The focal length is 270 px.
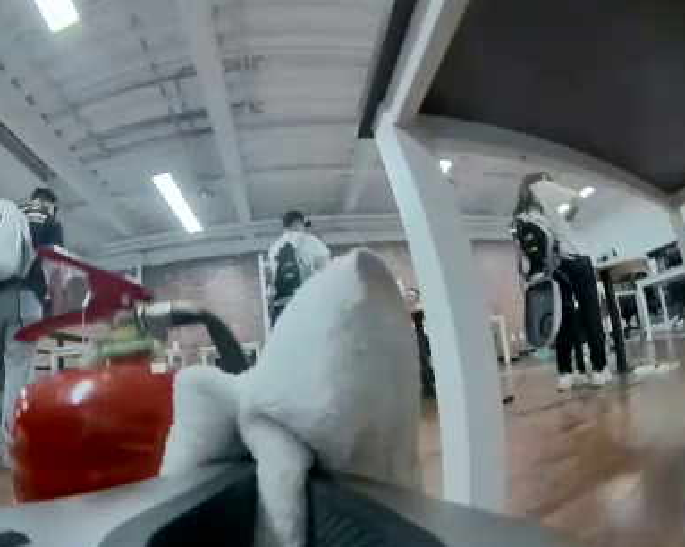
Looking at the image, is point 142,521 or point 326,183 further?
point 326,183

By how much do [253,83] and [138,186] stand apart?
212.4 cm

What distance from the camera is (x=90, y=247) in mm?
3519

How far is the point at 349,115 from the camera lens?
297.4 centimetres

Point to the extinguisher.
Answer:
(83, 428)

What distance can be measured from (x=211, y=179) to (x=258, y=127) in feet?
3.470

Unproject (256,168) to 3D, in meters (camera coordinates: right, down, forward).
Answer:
(-1.093, -1.434, 3.462)

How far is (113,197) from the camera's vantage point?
9.752 feet

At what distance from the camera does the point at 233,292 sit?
4.024 m

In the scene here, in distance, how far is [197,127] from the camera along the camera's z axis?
2.562 m

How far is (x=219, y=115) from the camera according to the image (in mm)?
2208

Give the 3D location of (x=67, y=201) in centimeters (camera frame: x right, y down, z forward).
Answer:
(-373.2, -124.2, 260.3)

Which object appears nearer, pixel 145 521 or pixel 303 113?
pixel 145 521

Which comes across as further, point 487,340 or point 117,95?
point 117,95

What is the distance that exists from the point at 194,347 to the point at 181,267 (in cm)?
138.5

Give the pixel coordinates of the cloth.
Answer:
(321, 363)

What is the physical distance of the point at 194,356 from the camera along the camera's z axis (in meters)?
3.555

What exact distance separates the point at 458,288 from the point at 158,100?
3.120 m

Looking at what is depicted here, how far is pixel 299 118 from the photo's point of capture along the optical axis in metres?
2.877
